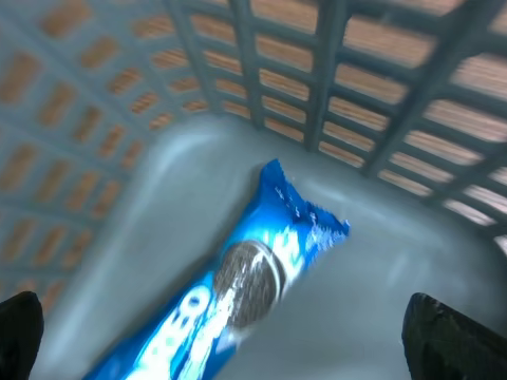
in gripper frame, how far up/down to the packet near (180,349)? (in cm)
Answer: down: 9.3
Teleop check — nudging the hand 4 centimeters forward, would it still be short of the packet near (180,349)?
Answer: yes
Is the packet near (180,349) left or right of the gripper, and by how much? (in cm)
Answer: left: 2.1
